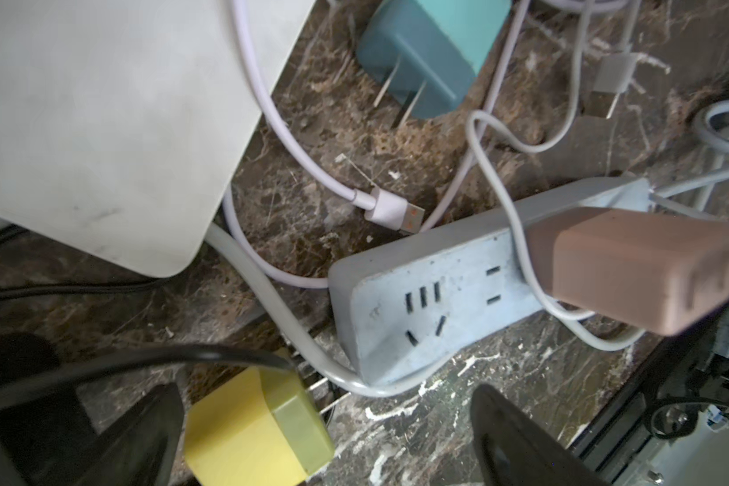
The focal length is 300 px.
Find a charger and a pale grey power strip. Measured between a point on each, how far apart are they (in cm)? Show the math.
Charger: at (437, 21), depth ≈ 10.0 cm
Pale grey power strip: at (434, 290), depth ≈ 11.3 cm
Difference in the image plane ≈ 8.8 cm
Depth difference = 11.3 - 10.0 = 1.3 cm
Distance = sqrt(difference in the image plane^2 + depth difference^2) = sqrt(8.8^2 + 1.3^2) = 8.9 cm
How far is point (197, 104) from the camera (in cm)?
9.0
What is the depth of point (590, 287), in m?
0.103
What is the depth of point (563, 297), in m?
0.112
